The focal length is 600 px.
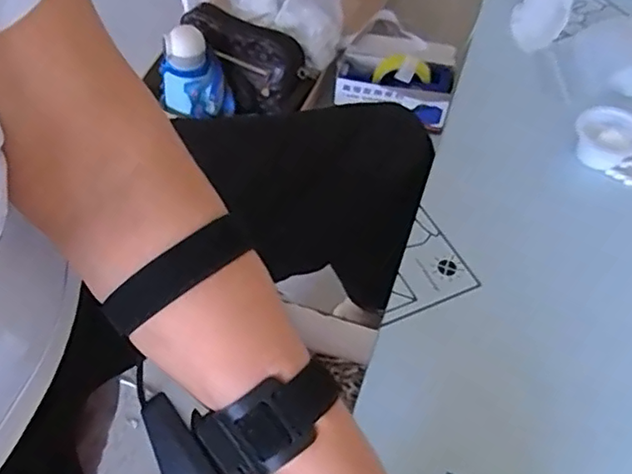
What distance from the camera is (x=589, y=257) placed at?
491 mm

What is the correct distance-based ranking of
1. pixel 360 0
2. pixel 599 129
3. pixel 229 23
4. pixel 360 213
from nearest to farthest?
1. pixel 599 129
2. pixel 360 213
3. pixel 229 23
4. pixel 360 0

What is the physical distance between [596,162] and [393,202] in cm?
17.2

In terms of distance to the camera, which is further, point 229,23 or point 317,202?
point 229,23

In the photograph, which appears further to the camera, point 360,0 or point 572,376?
point 360,0

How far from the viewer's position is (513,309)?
481mm

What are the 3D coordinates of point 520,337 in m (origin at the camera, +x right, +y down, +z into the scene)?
(0.152, 0.076, 0.475)

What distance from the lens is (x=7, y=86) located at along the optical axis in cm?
21.1

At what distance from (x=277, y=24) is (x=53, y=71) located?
96.1 cm

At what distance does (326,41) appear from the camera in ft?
3.706

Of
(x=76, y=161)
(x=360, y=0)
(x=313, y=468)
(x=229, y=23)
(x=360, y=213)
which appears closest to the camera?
(x=76, y=161)

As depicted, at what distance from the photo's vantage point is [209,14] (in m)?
1.101

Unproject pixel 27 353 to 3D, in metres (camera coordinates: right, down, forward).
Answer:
(-0.148, 0.060, 0.294)

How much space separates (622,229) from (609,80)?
5.67 inches

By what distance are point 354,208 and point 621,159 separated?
0.766 ft

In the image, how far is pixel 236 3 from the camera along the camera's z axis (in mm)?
1108

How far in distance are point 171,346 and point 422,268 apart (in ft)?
0.807

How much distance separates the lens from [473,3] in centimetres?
129.5

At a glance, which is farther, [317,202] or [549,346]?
[317,202]

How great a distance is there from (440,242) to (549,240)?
0.094 metres

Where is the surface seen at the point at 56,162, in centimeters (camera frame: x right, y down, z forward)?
(-10.8, -3.1, 24.1)

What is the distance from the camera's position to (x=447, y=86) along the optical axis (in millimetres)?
1110

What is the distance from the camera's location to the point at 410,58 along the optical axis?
1123 mm
